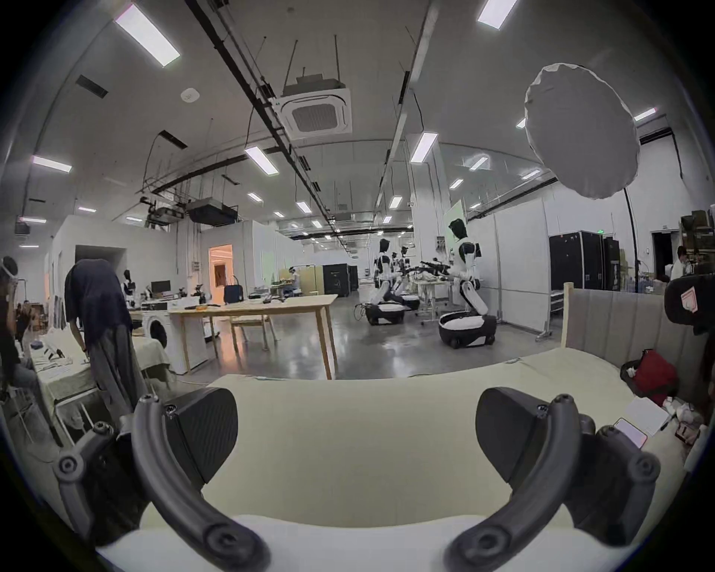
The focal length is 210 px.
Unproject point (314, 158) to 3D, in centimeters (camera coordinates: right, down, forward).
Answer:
(-153.3, -450.3, 645.4)

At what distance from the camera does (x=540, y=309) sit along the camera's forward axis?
6.860 feet

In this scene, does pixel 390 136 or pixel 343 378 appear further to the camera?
pixel 390 136

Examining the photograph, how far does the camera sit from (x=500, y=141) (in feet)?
16.223

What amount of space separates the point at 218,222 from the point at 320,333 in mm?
6678

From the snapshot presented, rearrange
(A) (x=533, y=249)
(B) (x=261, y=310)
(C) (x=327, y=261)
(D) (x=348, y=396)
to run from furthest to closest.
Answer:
(C) (x=327, y=261), (A) (x=533, y=249), (B) (x=261, y=310), (D) (x=348, y=396)

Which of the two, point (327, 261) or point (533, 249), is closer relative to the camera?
point (533, 249)

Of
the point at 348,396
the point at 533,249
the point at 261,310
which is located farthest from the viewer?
the point at 533,249

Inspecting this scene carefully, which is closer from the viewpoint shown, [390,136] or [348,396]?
[348,396]

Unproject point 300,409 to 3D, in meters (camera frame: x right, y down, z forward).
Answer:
(-0.222, 0.476, 0.716)

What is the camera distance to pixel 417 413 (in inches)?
25.40

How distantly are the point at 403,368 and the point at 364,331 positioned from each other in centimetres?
158.0

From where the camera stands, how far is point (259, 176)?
6.792 meters

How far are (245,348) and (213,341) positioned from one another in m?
0.577

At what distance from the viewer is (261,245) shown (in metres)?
6.893

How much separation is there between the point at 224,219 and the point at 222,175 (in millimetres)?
2011

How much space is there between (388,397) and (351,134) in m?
6.750

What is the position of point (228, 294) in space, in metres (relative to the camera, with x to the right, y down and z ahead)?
(-1.484, 0.092, 2.148)

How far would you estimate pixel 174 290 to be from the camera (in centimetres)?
545.2

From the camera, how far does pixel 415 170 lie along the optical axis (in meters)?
5.590

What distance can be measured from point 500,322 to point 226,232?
8154mm

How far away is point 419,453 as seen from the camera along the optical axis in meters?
0.448

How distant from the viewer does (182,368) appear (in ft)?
5.605
